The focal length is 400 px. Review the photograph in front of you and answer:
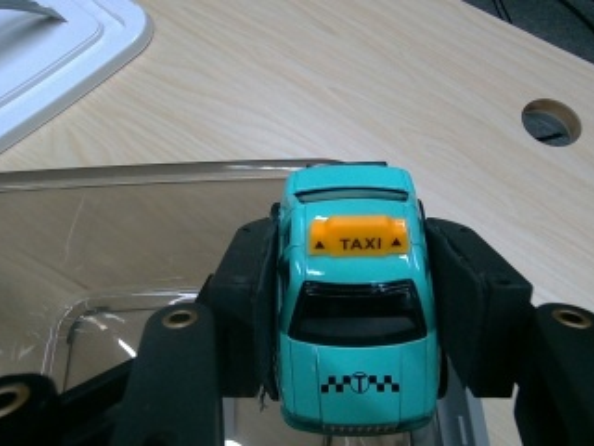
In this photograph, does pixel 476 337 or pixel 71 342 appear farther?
pixel 71 342

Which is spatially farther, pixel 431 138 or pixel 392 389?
pixel 431 138

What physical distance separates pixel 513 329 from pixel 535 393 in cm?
1.0

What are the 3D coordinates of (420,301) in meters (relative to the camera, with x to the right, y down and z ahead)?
(0.024, 0.015, 0.078)

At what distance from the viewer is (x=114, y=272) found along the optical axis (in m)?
0.28

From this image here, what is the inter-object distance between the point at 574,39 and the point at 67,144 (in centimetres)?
144.7

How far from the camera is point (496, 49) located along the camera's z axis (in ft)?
1.20

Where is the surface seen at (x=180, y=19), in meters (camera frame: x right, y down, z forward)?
(-0.112, -0.197, 0.395)

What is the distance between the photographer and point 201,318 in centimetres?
6.6

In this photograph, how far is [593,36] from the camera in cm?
120.3

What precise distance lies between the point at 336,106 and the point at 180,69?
0.480ft

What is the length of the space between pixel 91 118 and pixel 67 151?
3.6 cm

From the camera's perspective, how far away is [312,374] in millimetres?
77

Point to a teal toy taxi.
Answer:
(355, 307)

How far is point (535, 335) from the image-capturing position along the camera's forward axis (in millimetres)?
63

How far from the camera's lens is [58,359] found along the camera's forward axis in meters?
0.27

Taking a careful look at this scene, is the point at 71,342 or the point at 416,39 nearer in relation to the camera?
the point at 71,342

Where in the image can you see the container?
[64, 242]

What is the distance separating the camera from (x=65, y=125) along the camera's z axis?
0.35 m
